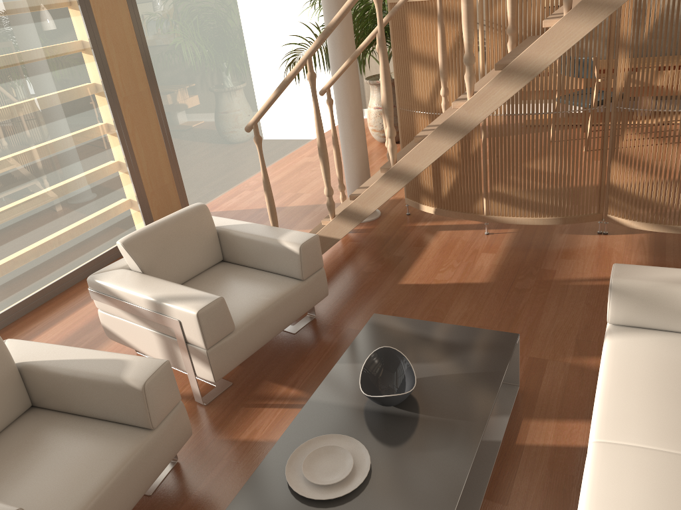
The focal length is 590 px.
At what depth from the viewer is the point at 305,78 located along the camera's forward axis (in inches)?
279

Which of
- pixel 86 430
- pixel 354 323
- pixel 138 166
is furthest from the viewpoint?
pixel 138 166

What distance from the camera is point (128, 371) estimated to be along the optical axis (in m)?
2.23

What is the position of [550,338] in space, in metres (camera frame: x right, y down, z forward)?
(1.08, 0.43, 3.03)

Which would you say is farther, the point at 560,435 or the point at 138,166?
the point at 138,166

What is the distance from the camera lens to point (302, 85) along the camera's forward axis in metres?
7.05

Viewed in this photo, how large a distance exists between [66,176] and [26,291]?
868 mm

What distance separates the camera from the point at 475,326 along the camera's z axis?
10.6 feet

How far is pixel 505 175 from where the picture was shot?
3981mm

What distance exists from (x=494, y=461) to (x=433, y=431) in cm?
39

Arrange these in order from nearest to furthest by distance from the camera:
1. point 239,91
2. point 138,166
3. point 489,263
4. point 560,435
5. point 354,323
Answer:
point 560,435 → point 354,323 → point 489,263 → point 138,166 → point 239,91

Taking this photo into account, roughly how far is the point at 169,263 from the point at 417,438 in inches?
67.7

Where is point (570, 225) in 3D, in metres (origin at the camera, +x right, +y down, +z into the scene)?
(1.63, -0.21, 4.19)

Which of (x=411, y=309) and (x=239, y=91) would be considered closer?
(x=411, y=309)

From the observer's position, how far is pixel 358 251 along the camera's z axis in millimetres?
4268

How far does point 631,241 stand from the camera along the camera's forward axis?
152 inches

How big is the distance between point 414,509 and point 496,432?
2.50ft

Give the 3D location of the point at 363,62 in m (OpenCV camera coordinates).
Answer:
(0.24, -2.04, 6.24)

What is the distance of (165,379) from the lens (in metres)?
2.25

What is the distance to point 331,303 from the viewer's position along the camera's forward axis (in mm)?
3641

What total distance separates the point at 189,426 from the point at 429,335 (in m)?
1.11

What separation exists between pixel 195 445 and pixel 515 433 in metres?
1.41
